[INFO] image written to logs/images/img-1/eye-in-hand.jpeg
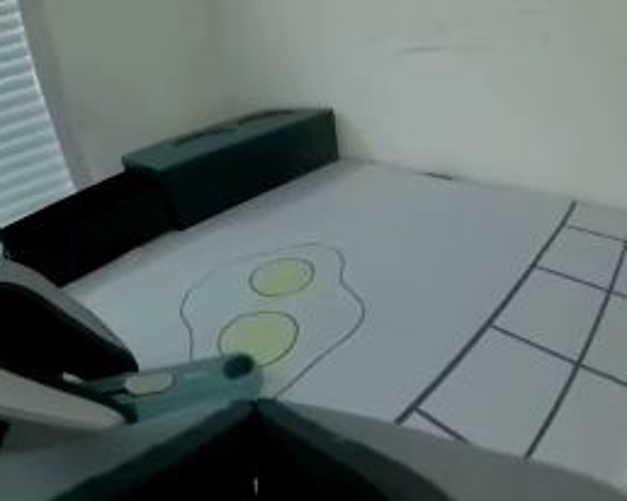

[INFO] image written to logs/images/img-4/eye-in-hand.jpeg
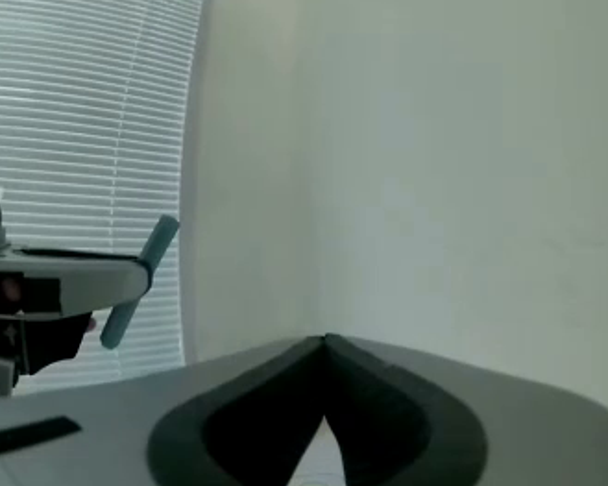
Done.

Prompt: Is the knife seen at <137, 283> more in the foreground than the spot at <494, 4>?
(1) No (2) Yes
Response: 2

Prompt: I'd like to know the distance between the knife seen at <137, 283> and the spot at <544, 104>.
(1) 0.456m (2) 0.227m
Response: 1

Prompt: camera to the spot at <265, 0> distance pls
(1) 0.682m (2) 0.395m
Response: 1

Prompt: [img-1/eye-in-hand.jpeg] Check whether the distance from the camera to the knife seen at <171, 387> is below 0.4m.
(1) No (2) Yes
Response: 2

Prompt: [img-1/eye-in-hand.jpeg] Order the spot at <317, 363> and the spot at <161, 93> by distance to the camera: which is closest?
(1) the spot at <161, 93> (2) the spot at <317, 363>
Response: 2

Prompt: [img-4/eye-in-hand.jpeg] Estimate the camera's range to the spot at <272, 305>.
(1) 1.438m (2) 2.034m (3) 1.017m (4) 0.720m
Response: 4

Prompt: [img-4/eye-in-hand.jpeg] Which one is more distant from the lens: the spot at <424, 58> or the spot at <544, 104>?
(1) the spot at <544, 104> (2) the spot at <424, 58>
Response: 2

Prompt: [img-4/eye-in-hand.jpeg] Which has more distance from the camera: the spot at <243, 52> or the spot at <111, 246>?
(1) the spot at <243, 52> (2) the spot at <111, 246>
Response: 1

